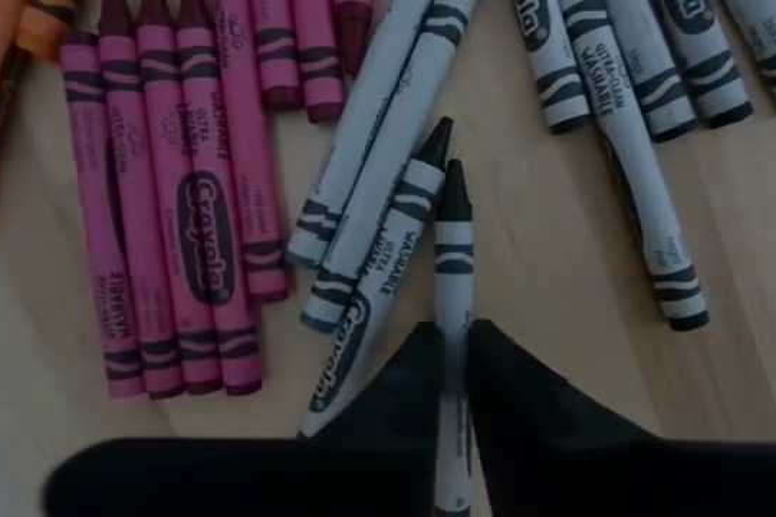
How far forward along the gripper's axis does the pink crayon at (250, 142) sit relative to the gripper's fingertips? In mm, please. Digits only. 8
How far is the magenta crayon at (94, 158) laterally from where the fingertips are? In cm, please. 7.8 to the left
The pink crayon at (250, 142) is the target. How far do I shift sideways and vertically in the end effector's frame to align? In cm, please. 4.4 to the left / 4.4 up
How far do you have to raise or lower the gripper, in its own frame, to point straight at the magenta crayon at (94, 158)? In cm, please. 4.1 up
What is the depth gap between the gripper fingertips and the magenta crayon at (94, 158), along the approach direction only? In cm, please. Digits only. 0.6
